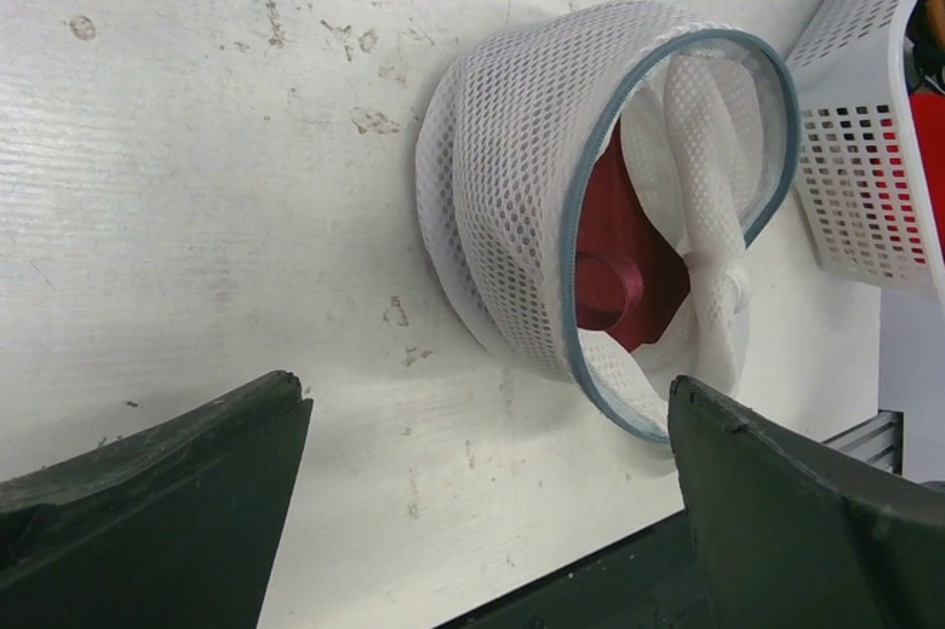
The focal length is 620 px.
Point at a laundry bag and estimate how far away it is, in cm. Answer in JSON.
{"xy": [631, 73], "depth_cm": 16.5}
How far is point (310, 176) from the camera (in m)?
0.236
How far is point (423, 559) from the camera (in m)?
0.279
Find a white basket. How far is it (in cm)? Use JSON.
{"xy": [858, 183], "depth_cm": 45.9}
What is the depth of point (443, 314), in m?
0.281
